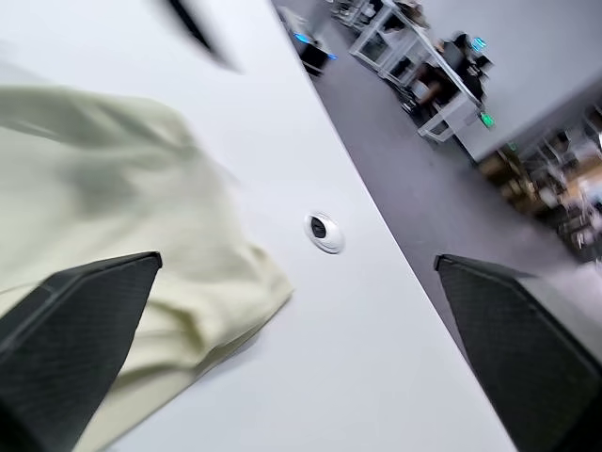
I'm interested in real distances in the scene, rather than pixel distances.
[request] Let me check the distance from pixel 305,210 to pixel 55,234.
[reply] 8.6 inches.
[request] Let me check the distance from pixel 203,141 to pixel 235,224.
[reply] 3.8 inches.
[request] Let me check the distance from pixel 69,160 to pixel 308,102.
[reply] 15.2 inches.
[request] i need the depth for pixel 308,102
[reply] 19.2 inches.
